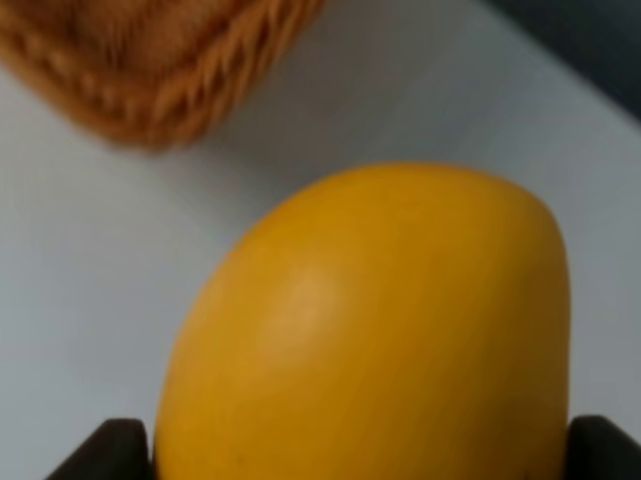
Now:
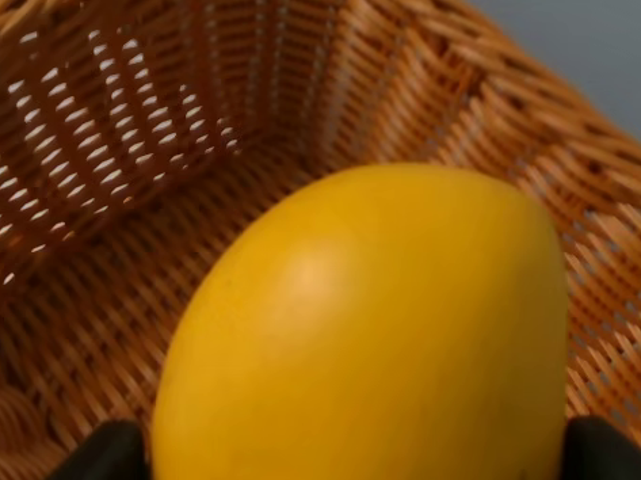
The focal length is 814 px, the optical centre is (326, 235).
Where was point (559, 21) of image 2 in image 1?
out of view
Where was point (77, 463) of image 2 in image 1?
on the gripper
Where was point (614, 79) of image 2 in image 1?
out of view
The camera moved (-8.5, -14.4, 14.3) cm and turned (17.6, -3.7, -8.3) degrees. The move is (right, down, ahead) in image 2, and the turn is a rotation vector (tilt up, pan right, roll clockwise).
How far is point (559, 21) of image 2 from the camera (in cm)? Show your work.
Same point in image 1: out of view, so can't triangulate
Depth ≈ 49.5 cm
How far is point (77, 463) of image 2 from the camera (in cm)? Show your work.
Same point in image 1: it moves with the camera, so can't triangulate
Depth ≈ 11.6 cm
